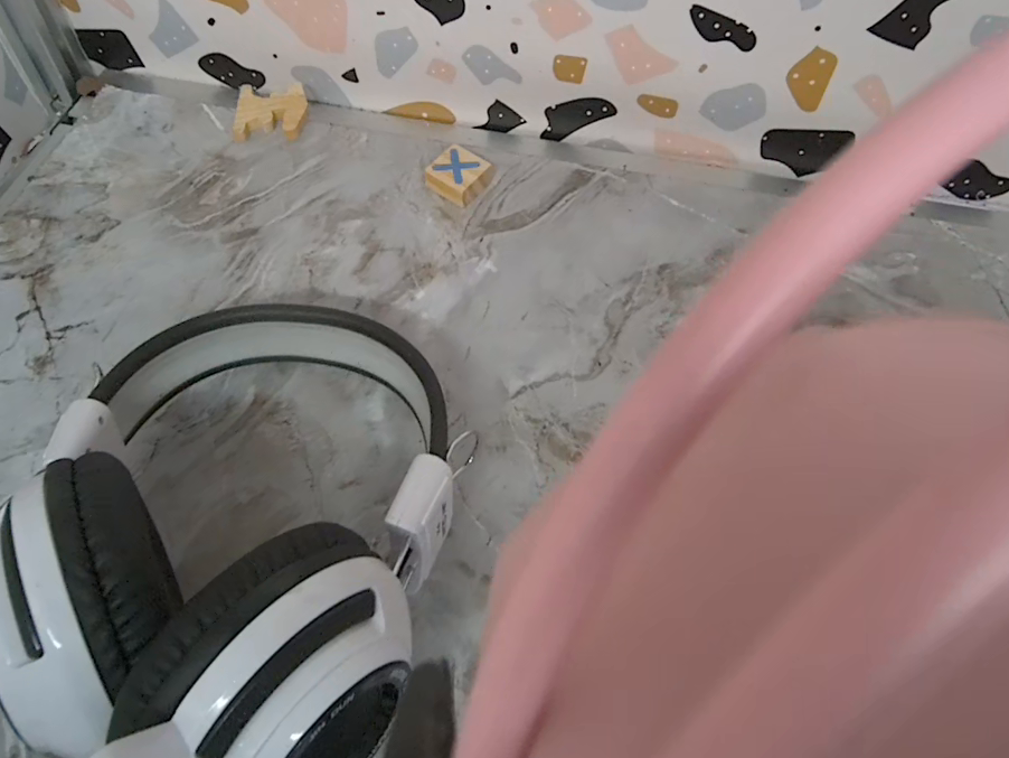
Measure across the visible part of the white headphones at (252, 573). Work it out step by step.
True size ≈ 13.7 cm
Endpoints: (36, 478), (409, 643)
Size in the image = √((409 − 36)² + (643 − 478)²) = 408 px
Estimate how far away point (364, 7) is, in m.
0.482
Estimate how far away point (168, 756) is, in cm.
21.1
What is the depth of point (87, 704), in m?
0.227
